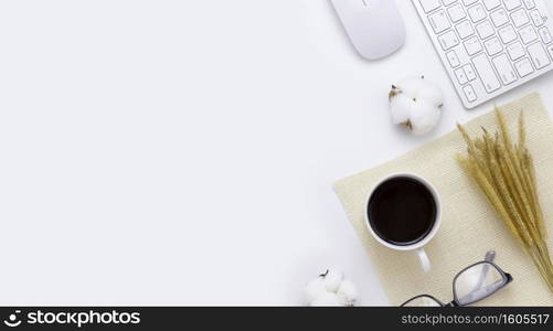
Give me the longest visible dimension of the keyboard key @ (486, 73). Answer in metres. Round it. Digits only.
=> 0.04
From the keyboard key @ (486, 73), how far is the eyeglasses @ (469, 285) in metres? Round it. Digits only.
=> 0.21
How far should the jaws open to grab the black coffee @ (402, 211) in metres? Round it. Digits only.
=> 0.07
To grasp the cotton flower @ (415, 104), what opening width is needed in metres? Round it. Digits only.
=> 0.05
